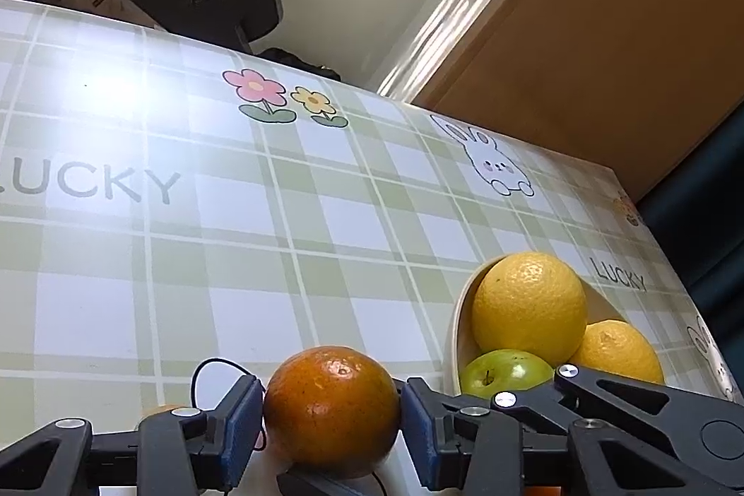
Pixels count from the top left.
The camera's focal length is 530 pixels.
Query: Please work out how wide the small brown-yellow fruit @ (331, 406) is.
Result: The small brown-yellow fruit @ (331, 406): about 3.9 centimeters.
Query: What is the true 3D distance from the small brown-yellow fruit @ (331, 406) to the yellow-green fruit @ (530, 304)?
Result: approx 11.6 centimeters
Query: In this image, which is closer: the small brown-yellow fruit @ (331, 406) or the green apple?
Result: Looks like the small brown-yellow fruit.
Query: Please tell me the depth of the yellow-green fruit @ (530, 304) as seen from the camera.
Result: Looks like 21.4 centimeters.
